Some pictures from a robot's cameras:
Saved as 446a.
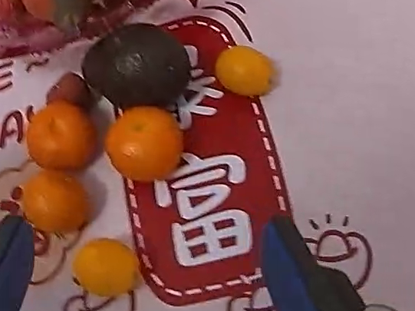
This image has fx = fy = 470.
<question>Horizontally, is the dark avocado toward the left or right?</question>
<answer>Left</answer>
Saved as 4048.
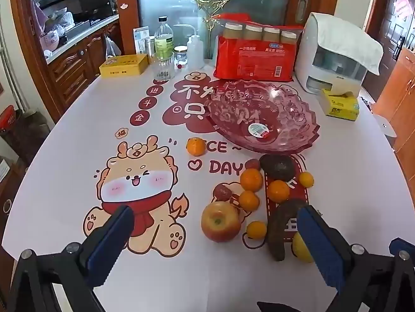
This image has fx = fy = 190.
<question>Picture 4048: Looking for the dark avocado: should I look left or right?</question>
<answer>Right</answer>
